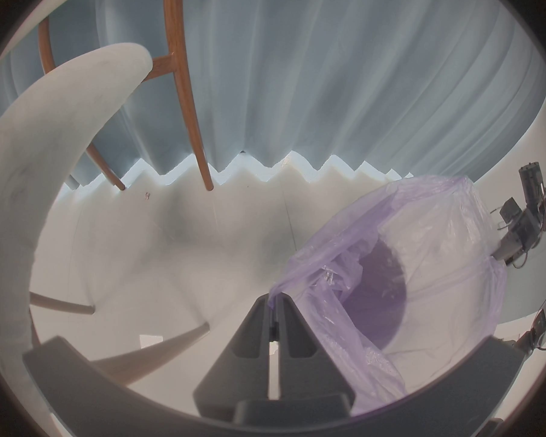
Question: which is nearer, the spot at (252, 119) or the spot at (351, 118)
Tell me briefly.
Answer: The spot at (351, 118) is closer to the camera.

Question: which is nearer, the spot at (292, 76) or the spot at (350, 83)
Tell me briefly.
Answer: The spot at (292, 76) is closer to the camera.

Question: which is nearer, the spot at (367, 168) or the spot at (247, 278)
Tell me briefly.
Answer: The spot at (247, 278) is closer to the camera.

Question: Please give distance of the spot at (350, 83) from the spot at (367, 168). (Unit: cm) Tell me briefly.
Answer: The distance is about 53.3cm.

